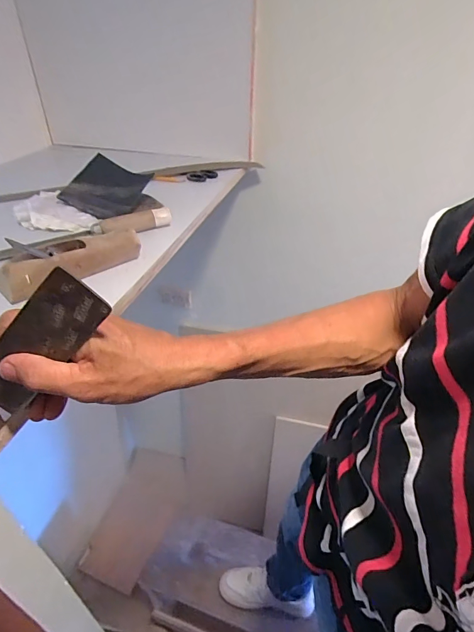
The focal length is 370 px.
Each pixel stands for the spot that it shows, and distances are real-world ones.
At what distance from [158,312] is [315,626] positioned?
41.21 inches

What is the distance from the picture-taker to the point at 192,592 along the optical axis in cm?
116.4

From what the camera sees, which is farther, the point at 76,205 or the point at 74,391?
the point at 76,205

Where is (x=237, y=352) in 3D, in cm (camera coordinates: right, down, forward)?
(0.0, 2.8, 28.6)

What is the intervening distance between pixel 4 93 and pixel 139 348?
93.6 cm

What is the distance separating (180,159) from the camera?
0.96 m

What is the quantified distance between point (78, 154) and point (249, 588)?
4.364 ft

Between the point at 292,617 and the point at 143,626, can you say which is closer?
the point at 292,617

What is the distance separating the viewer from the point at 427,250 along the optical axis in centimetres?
31.5

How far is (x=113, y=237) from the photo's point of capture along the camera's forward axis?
1.624ft

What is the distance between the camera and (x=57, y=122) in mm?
951

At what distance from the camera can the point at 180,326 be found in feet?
4.24

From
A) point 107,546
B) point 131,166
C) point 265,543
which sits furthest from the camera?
point 107,546

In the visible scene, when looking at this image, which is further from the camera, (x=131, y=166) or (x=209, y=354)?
(x=131, y=166)

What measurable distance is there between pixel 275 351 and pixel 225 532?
4.018 feet

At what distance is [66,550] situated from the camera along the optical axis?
1.56 meters

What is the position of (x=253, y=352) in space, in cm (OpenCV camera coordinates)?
(1.3, 2.9, 29.4)

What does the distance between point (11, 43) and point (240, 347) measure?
0.89m

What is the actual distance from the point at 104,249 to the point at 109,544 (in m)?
1.61

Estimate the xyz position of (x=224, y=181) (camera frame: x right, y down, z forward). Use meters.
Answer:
(-0.028, -0.294, 0.810)

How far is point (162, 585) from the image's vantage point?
1.17 m

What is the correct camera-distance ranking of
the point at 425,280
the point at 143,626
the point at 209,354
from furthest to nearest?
the point at 143,626 → the point at 425,280 → the point at 209,354

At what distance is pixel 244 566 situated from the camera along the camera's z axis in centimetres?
117.0
